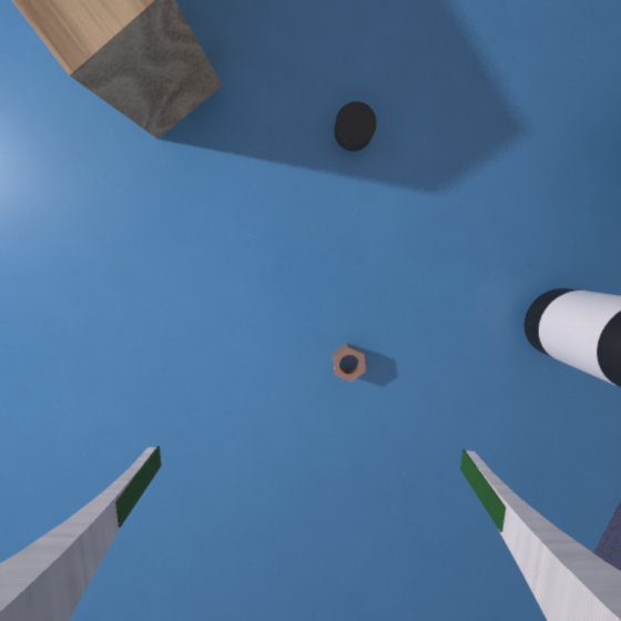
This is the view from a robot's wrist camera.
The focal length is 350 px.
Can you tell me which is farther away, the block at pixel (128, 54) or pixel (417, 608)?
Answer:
pixel (417, 608)
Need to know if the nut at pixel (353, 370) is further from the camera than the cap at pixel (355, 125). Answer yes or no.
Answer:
yes
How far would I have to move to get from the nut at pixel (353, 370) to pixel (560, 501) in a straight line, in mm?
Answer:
174 mm
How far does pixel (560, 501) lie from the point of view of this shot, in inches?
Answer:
9.5 in
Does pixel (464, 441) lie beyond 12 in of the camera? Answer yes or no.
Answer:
no
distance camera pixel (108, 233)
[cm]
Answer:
21.5 cm
